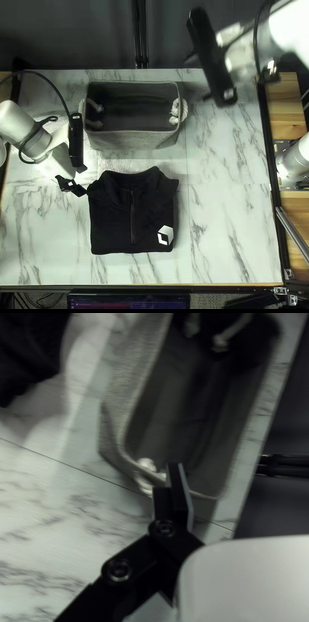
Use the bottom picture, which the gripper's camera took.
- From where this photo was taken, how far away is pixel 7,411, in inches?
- Approximately 17.2 inches
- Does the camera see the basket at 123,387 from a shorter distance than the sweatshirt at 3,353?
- No
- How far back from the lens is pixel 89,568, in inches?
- Approximately 19.6 inches
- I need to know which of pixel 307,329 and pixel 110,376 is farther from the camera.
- Pixel 307,329
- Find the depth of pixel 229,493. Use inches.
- Approximately 23.9 inches
